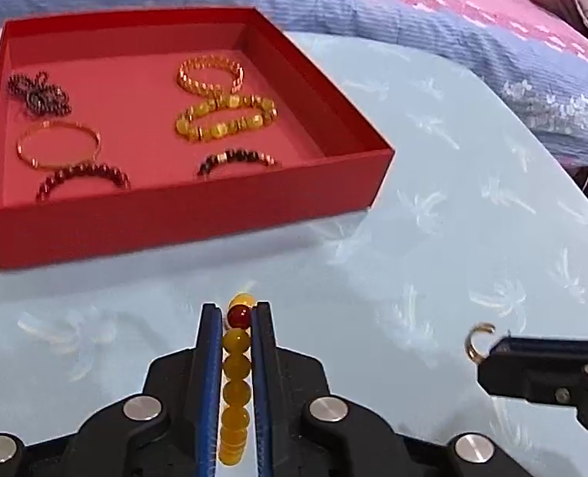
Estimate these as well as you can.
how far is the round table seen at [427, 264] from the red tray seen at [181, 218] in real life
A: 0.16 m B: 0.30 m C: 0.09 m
A
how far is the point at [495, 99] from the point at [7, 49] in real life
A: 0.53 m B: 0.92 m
A
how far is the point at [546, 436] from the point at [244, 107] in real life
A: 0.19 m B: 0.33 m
B
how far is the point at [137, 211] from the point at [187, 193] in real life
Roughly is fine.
0.03 m
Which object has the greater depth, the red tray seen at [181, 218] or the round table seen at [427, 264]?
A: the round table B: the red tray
A
